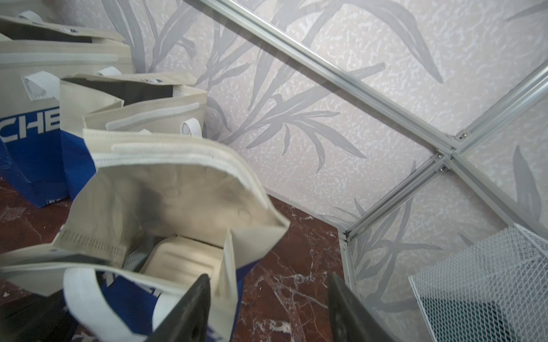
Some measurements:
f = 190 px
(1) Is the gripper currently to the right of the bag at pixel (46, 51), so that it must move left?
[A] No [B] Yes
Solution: [B] Yes
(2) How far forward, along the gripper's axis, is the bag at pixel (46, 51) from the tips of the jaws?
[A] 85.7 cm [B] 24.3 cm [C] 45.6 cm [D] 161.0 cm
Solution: [B] 24.3 cm
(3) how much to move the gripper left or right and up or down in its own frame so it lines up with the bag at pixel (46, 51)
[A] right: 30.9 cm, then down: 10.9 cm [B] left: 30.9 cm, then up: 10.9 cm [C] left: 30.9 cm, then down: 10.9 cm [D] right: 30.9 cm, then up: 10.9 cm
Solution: [B] left: 30.9 cm, then up: 10.9 cm
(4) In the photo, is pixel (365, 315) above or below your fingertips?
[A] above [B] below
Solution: [B] below
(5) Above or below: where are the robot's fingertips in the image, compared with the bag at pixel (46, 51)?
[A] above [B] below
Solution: [B] below
